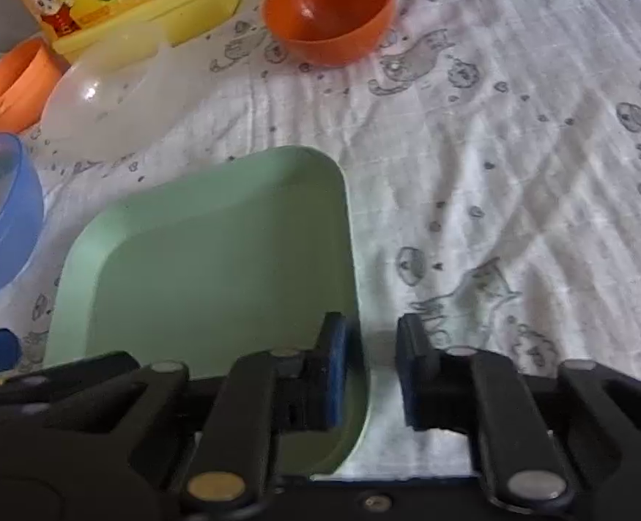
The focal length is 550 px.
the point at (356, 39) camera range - 23 centimetres.
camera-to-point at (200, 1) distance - 32 centimetres.
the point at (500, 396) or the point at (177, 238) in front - The point at (500, 396).
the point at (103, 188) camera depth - 28 centimetres.
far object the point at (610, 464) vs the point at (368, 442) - The point at (368, 442).
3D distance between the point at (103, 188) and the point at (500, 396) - 26 centimetres.
